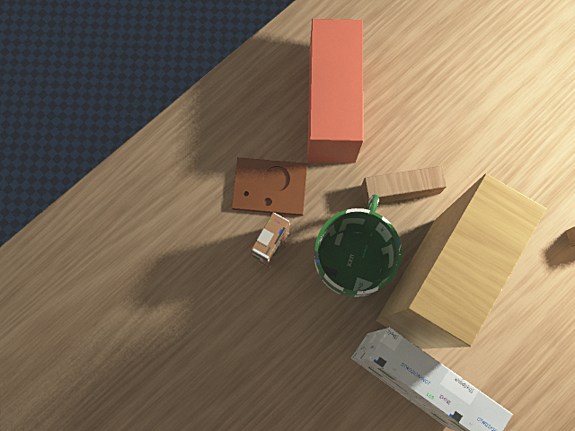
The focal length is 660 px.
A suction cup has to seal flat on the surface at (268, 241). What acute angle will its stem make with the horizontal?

90°

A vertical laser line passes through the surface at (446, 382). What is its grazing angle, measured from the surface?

90°

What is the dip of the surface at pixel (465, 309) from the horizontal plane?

0°

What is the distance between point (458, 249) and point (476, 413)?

0.158 m

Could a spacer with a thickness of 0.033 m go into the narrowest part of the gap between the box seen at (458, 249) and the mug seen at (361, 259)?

no

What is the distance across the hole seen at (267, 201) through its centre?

0.011 m

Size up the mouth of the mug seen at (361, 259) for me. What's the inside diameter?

0.092 m

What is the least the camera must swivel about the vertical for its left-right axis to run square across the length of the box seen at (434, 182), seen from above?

81°

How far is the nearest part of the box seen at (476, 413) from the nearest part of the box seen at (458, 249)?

0.019 m

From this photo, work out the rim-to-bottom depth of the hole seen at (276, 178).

0.004 m

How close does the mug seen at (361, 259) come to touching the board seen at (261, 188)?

0.043 m

